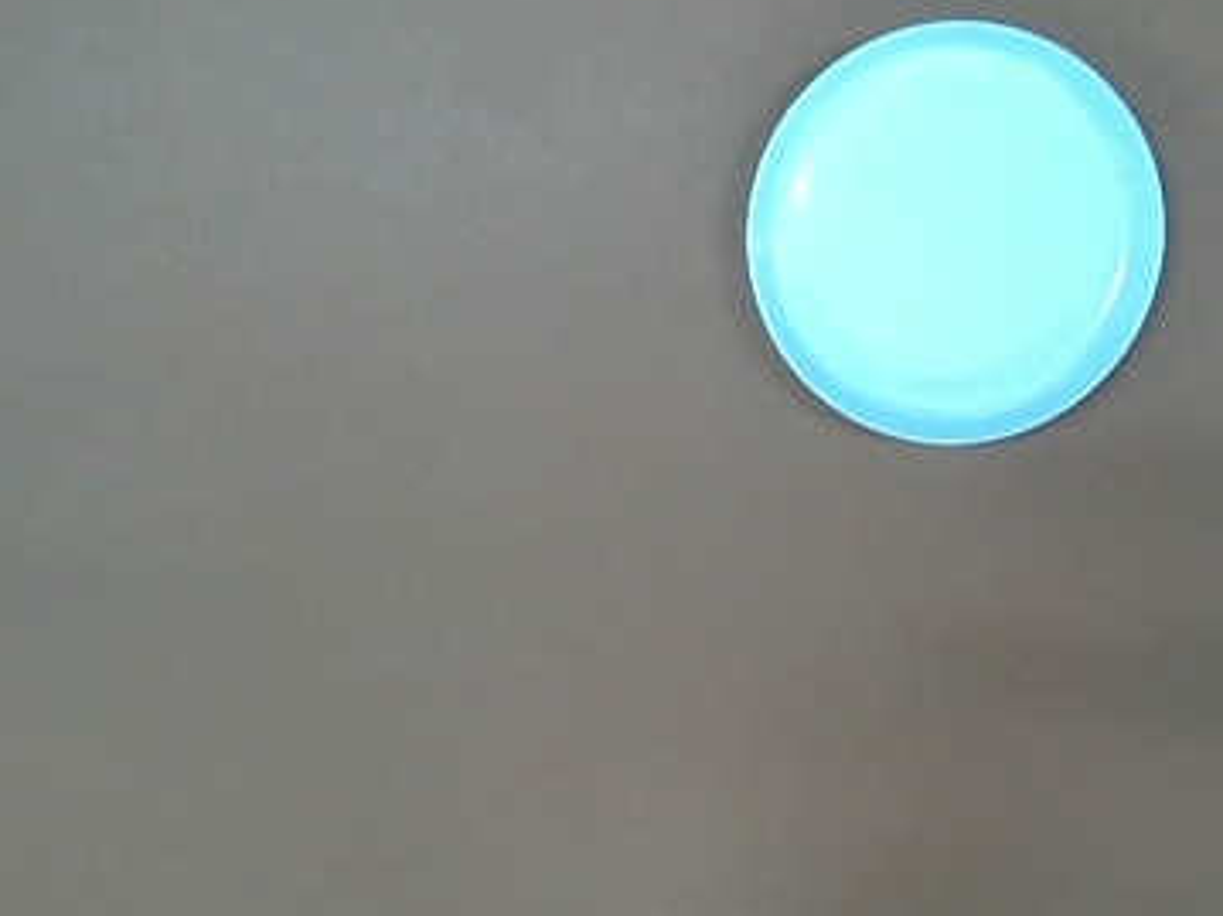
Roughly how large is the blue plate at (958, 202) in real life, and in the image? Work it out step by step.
True size: about 18.5 cm
Edges: (863, 419), (1051, 42)
Size in pixels = sqrt((1051 - 863)^2 + (419 - 42)^2) = 421 px
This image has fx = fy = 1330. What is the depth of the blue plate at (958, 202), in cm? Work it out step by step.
Depth = focal length * true size / size in pixels = 1330 * 18.5 / 421 = 58.4 cm
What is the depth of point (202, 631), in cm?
66.6
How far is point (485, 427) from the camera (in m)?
0.637
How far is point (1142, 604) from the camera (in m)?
0.639
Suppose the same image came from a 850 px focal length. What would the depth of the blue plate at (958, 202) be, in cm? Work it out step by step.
Depth = focal length * true size / size in pixels = 850 * 18.5 / 421 = 37.4 cm
